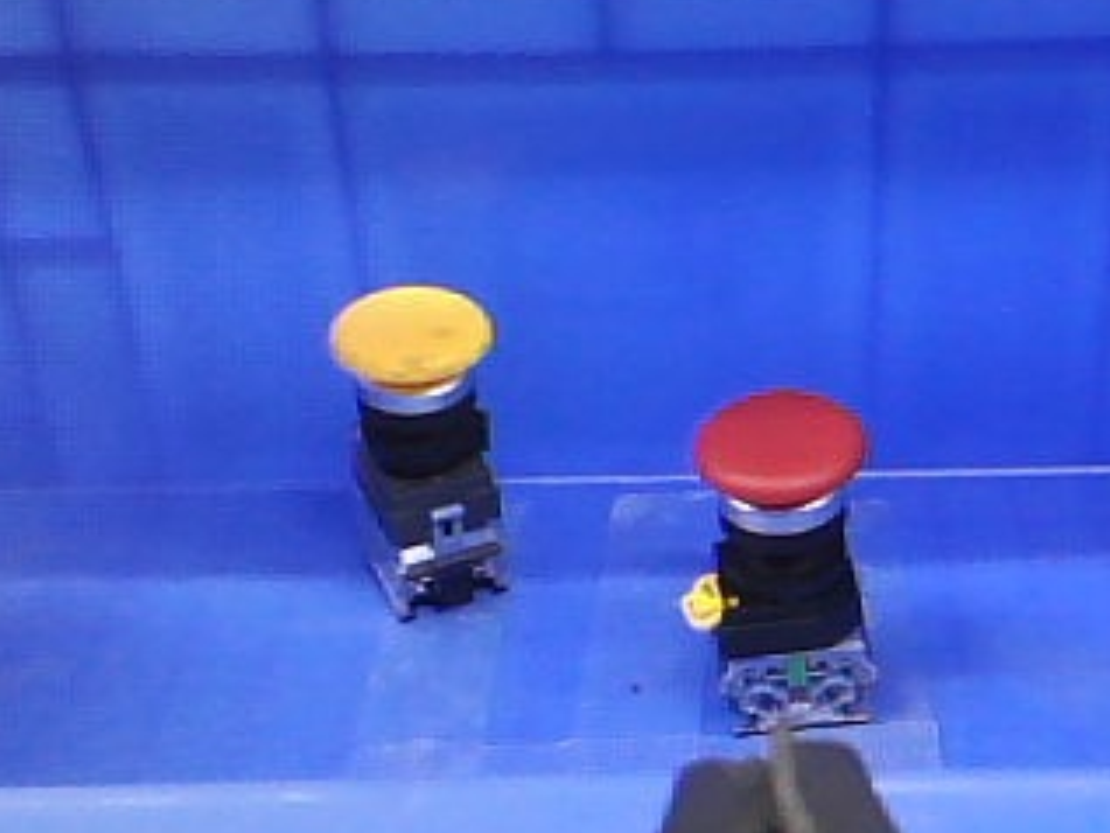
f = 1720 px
Seen from the camera, the red button at x=786, y=449 lies at a depth of 37.8 centimetres.
For the red button at x=786, y=449, the width is 3.7 centimetres.
The yellow button at x=411, y=337 appears at a camera distance of 41.8 centimetres.
